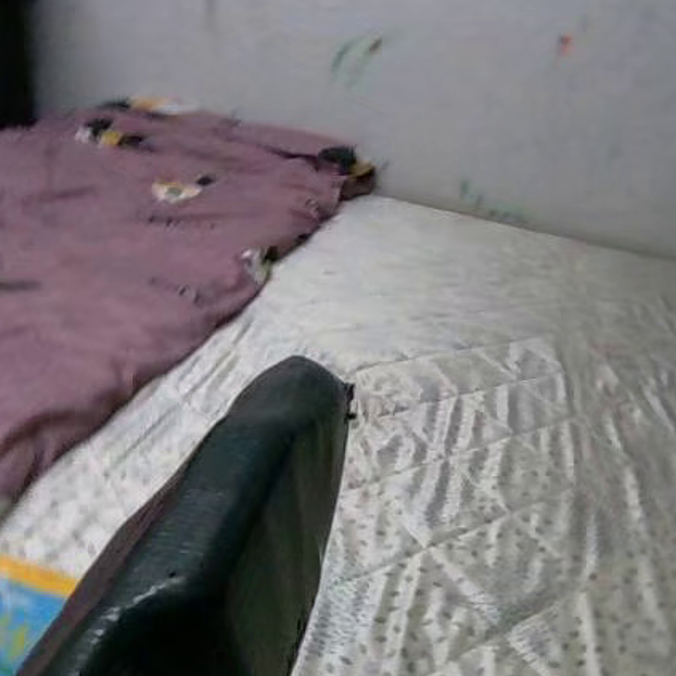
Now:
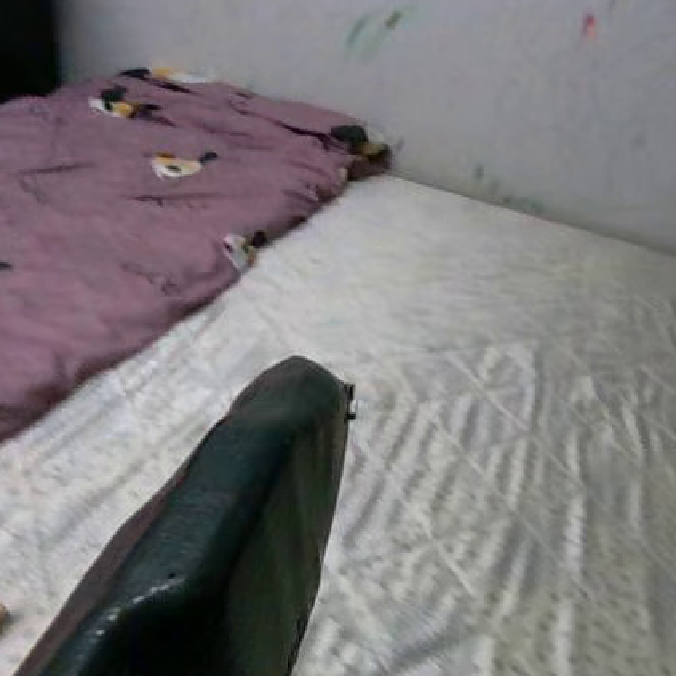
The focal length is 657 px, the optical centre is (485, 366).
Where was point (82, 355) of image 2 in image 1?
[135, 363]
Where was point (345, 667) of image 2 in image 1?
[458, 627]
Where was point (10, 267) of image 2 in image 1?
[38, 287]
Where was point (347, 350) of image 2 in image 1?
[381, 351]
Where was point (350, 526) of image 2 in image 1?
[427, 504]
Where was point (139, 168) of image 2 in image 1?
[141, 193]
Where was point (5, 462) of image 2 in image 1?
[82, 464]
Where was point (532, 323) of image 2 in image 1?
[544, 321]
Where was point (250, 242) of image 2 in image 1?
[265, 257]
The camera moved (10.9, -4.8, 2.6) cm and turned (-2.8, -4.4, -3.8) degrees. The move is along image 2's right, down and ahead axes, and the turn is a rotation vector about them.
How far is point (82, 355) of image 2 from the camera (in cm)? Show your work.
Match in image 1: (135, 363)
Lens distortion: small
Corrected for the turn = (135, 363) rotated by (2.8, 4.4, 3.8) degrees = (199, 311)
Disparity in x = 199 − 82 = 117 px
Pixels from centre = 199 − 485 = -286 px
Depth = (focal length × move right − pixels from centre × move ahead) ÷ disparity = (657 × 10.9 − (-286) × 2.6) ÷ 117 = (7161.3 − (-743.6)) ÷ 117 = 7904.9 ÷ 117 = 67.6 cm
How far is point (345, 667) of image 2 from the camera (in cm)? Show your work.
Match in image 1: (458, 627)
Lens distortion: small
Corrected for the turn = (458, 627) rotated by (2.8, 4.4, 3.8) degrees = (493, 590)
Disparity in x = 493 − 345 = 148 px
Pixels from centre = 493 − 485 = 8 px
Depth = (focal length × move right − pixels from centre × move ahead) ÷ disparity = (657 × 10.9 − 8 × 2.6) ÷ 148 = (7161.3 − 20.8) ÷ 148 = 7140.5 ÷ 148 = 48.2 cm
